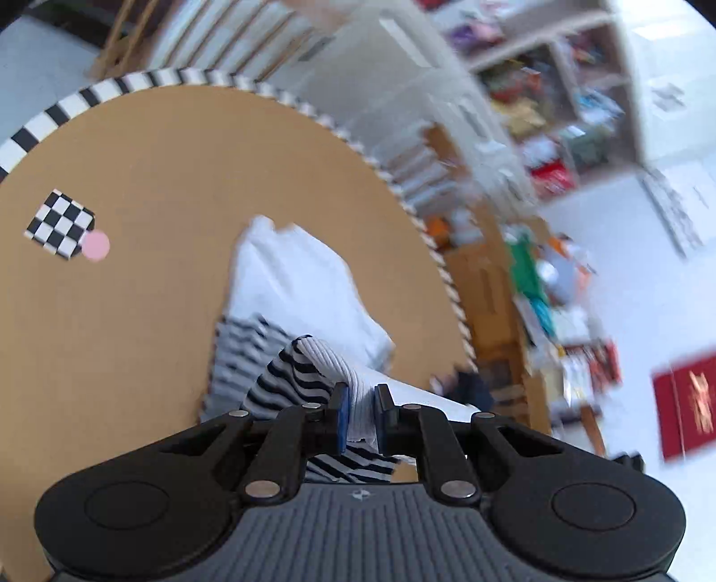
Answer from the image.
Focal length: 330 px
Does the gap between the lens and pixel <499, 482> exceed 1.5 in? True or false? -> true
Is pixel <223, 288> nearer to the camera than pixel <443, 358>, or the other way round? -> pixel <223, 288>
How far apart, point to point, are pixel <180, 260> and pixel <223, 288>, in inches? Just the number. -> 1.8
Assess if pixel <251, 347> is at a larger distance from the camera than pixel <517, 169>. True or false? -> false
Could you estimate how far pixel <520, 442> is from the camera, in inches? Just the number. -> 3.2
